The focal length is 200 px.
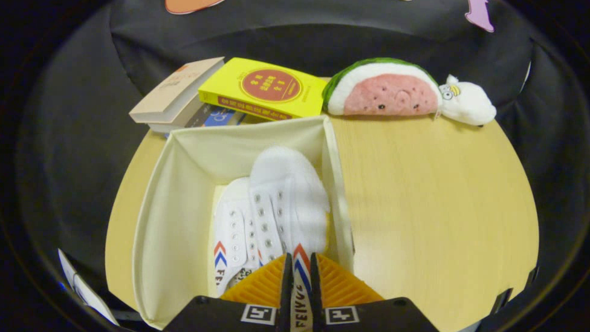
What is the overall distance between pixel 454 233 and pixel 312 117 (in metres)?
0.327

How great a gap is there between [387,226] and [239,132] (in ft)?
0.850

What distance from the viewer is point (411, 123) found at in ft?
1.310

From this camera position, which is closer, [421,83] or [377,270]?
[377,270]

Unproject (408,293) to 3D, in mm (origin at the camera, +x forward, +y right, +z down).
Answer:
(192, 168, 222)

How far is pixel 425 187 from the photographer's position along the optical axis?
298 mm

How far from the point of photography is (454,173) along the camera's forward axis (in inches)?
12.10

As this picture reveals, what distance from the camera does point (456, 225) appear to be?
0.241 metres

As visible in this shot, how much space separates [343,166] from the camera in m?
0.342

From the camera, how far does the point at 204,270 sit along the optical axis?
8.54 inches

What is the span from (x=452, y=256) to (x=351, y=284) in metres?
0.278

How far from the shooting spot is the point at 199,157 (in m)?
0.231

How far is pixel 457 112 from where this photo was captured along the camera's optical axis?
34.9 cm

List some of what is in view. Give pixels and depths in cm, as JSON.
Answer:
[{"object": "storage box", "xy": [177, 216], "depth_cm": 19.4}]

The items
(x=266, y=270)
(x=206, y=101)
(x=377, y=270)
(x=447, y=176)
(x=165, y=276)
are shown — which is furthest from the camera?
(x=206, y=101)

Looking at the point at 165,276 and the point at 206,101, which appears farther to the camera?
the point at 206,101

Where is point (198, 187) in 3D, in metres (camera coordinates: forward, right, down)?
(0.250, -0.137, 0.034)

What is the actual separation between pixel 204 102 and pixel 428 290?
59.0cm
